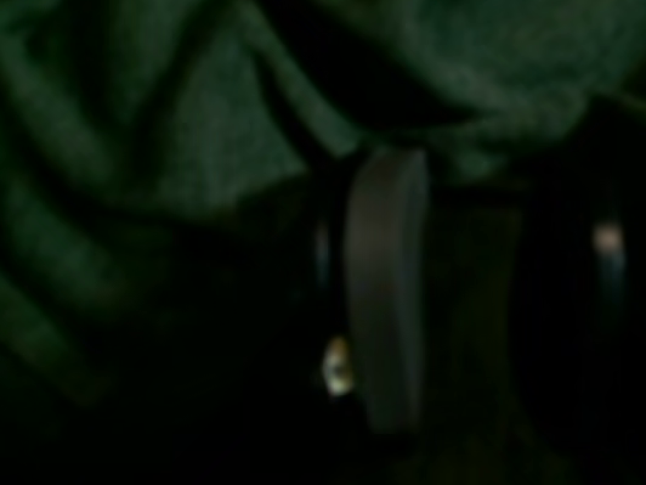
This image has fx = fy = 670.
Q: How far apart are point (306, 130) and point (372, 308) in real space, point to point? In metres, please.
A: 0.043
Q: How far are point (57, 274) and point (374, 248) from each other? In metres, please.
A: 0.063
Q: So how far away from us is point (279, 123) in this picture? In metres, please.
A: 0.118
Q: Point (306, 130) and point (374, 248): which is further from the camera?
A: point (306, 130)
